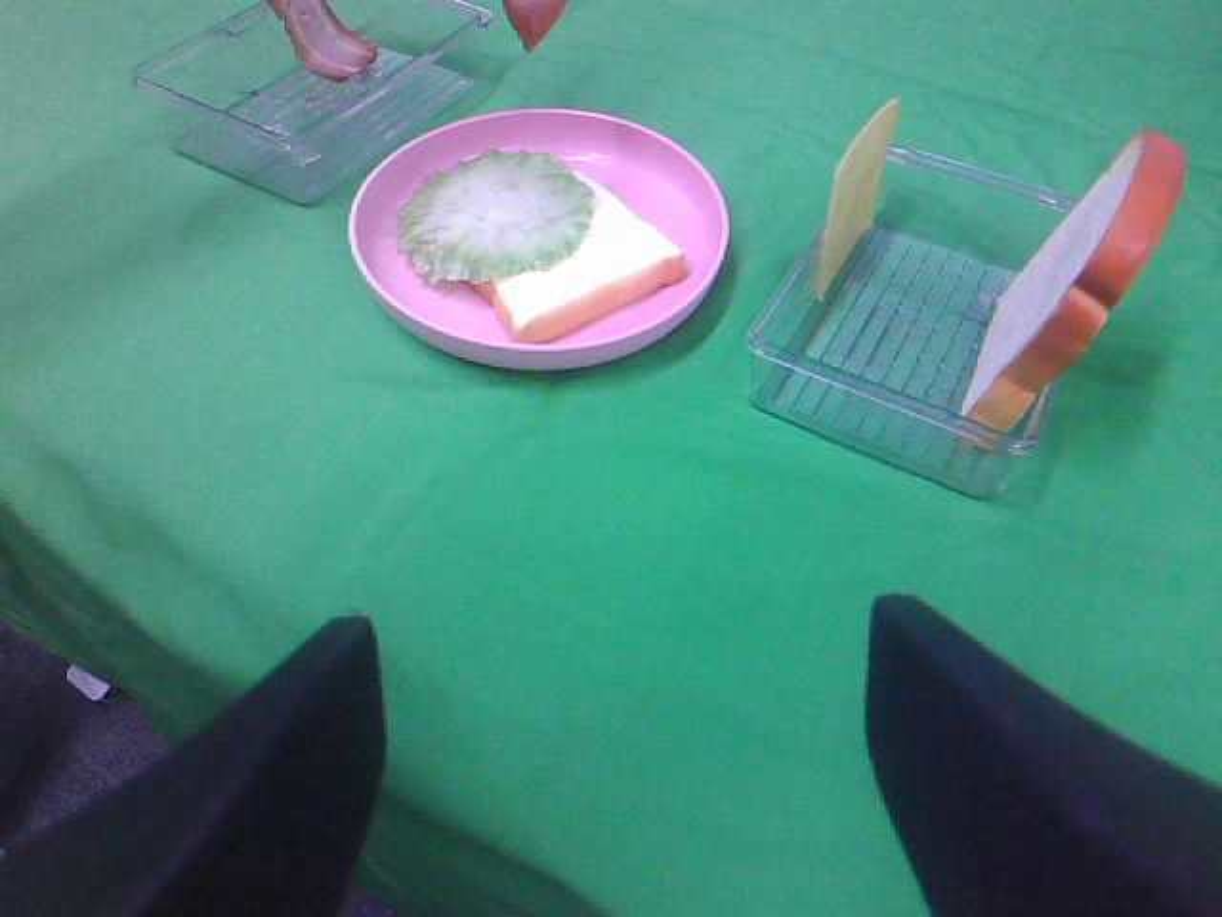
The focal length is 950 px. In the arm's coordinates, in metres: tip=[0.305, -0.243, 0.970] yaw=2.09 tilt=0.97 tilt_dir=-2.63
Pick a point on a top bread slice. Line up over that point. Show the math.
Top bread slice: at (625, 258)
Going straight down, the gripper lands: below the picture
Gap right in the picture: about 0.020 m
Gap up in the picture: about 0.321 m
Picture right, in the arm's axes = (cos(yaw), sin(yaw)) = (cos(2.09), sin(2.09)) = (-0.496, 0.868)
Picture up, in the arm's axes = (-sin(yaw), cos(yaw)) = (-0.868, -0.496)
Move = gap right * picture right + gap up * picture up = 0.020 * (-0.496, 0.868) + 0.321 * (-0.868, -0.496) = (-0.289, -0.142) m
New position = tip + move = (0.305, -0.243) + (-0.289, -0.142) = (0.016, -0.385) m
Distance to move = sqrt((-0.289)^2 + (-0.142)^2) = 0.322 m
Lined up already (within 0.02 m)? 0.322 >= 0.02, so no
